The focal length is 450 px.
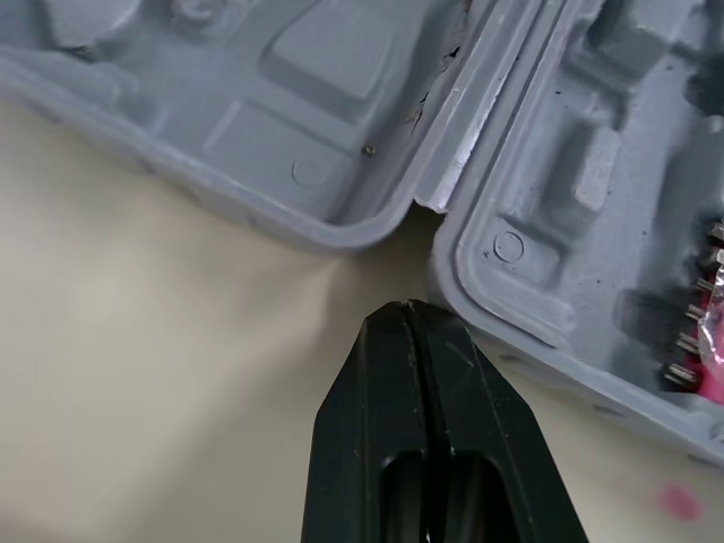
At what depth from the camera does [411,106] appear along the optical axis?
101mm

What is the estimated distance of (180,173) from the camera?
0.082 metres

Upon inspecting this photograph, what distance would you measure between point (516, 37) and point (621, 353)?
74mm

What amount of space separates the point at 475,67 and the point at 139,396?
0.097m

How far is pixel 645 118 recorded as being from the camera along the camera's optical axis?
12.0 centimetres

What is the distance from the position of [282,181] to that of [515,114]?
52 mm

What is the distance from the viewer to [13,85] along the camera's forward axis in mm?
79

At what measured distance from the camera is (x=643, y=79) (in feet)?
0.396

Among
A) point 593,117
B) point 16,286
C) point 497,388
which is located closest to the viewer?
point 497,388

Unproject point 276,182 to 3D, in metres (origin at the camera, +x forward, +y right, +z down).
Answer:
(0.097, -0.020, -0.019)

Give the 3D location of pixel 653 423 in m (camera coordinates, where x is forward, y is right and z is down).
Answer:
(0.087, 0.056, 0.030)

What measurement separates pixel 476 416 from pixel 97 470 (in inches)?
2.89

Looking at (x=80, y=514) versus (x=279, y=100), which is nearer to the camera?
(x=80, y=514)

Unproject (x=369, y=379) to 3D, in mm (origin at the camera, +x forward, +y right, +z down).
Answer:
(66, 0, 16)

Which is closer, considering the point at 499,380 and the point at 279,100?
the point at 499,380

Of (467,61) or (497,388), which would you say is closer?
(497,388)

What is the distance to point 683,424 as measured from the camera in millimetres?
88

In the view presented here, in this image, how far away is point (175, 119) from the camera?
96mm

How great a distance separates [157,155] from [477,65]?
67 mm

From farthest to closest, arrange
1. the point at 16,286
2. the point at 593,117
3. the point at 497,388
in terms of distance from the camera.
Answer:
the point at 593,117 > the point at 16,286 > the point at 497,388

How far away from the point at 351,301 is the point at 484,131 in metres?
0.045

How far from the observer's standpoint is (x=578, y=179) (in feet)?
0.331

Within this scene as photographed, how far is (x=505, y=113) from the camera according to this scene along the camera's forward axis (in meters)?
0.095
